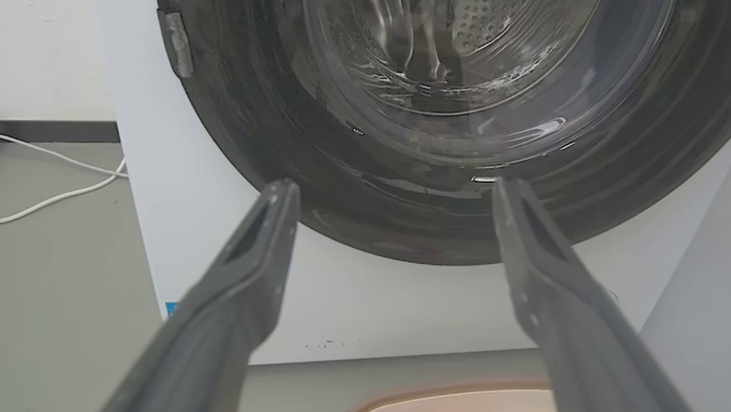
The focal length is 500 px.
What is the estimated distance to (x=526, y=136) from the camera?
0.479 m

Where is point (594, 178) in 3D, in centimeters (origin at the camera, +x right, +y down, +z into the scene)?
(21.9, -2.7, 46.0)

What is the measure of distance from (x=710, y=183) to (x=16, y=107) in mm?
1299

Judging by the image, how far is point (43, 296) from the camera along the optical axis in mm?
795

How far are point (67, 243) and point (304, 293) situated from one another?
0.536 m

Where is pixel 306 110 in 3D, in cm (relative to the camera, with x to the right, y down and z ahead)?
(-5.0, -8.4, 43.4)

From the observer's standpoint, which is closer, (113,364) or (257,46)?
(257,46)

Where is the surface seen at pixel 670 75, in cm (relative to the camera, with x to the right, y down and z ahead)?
(26.2, -11.1, 39.9)

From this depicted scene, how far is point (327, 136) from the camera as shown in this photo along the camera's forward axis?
1.483 ft

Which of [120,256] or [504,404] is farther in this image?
[120,256]

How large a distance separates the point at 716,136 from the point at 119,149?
111.1 cm

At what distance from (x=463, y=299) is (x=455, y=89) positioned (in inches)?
10.24

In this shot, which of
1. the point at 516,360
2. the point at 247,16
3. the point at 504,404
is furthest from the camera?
the point at 516,360

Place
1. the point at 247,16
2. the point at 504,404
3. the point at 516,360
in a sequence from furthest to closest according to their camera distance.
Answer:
the point at 516,360 > the point at 504,404 > the point at 247,16

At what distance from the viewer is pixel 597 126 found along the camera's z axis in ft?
1.450

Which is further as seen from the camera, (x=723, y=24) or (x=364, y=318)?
(x=364, y=318)

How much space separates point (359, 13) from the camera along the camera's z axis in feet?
1.383

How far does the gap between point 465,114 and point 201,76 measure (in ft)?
0.820

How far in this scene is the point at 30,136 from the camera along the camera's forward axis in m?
1.158

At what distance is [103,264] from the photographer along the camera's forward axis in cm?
85.0

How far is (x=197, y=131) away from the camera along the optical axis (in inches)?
17.71

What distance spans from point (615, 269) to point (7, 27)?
117.8 centimetres

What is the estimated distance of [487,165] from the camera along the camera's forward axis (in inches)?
19.04
